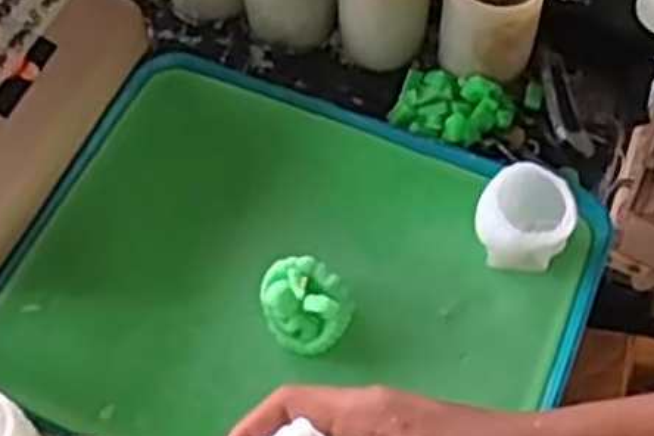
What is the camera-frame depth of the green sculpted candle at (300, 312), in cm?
74.9
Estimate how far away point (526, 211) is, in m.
0.752
